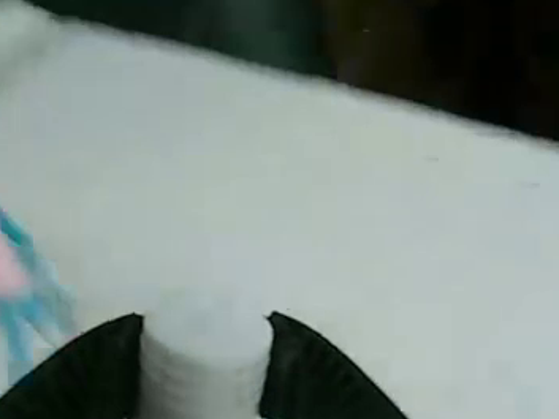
[INFO] line length the spot at (65, 146) to the spot at (97, 98) (inches): 1.9
[INFO] the spot at (46, 408) camera range (inches): 4.1
[INFO] camera depth of the spot at (163, 64) (inches): 20.6
[INFO] sensor-to-spot at (97, 98) distance (inches): 20.0
[INFO] straight-line distance the spot at (327, 381) to the spot at (46, 408) (inches): 1.7
